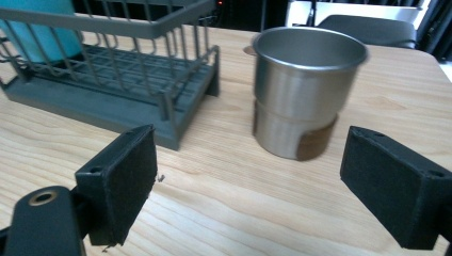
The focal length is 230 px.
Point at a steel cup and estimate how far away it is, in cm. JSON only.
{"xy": [306, 91], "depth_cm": 14.4}
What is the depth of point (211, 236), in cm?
14.3
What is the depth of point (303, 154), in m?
0.182
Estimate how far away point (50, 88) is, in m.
0.250
